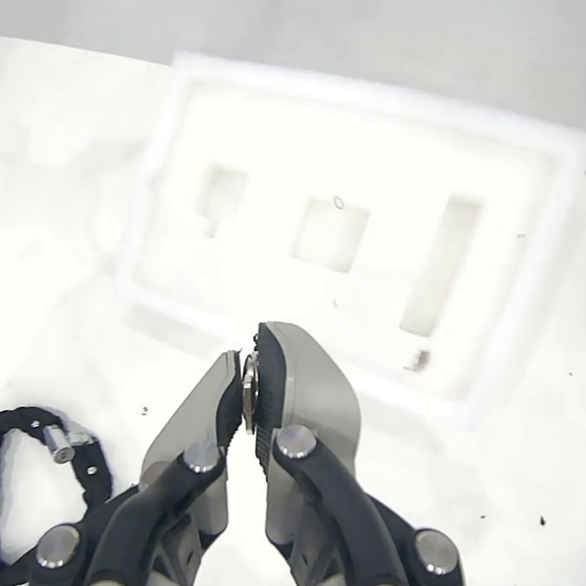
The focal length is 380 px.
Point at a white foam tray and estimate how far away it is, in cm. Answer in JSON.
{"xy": [558, 210], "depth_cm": 23.7}
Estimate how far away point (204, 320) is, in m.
0.309
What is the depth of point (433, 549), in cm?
7.2
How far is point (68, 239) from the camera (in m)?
0.384
